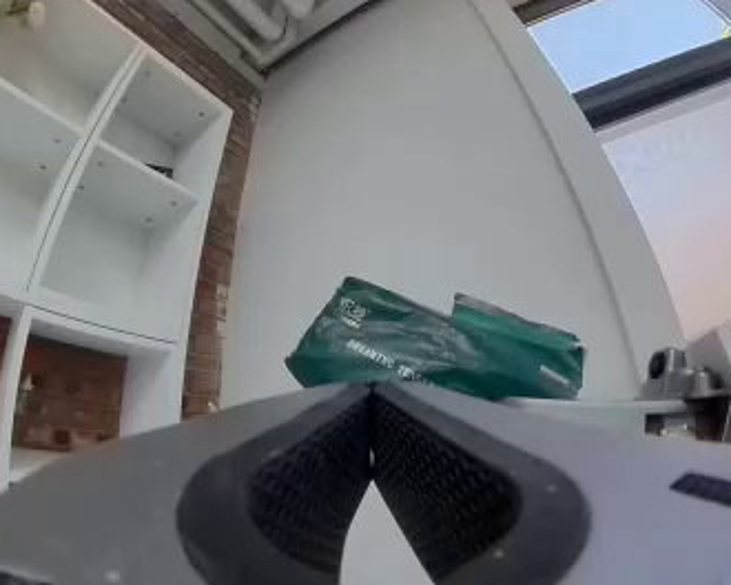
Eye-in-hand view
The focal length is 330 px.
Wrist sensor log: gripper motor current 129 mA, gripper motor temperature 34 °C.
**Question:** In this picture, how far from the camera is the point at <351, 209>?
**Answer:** 0.984 m.

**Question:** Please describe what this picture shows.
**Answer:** A robot gripper with dark textured pads is in the foreground, with a crumpled green package with white lettering beyond it, white shelving against a brick wall on the left, and a window at the upper right.

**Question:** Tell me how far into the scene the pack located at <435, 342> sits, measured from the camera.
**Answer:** 0.201 m.

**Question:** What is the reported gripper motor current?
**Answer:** 129 mA.

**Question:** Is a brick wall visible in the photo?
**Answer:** Yes, it is.

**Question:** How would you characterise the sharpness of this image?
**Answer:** Somewhat soft and slightly blurry.

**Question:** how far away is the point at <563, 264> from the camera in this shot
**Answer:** 0.632 m.

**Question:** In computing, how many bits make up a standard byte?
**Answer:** Eight bits.

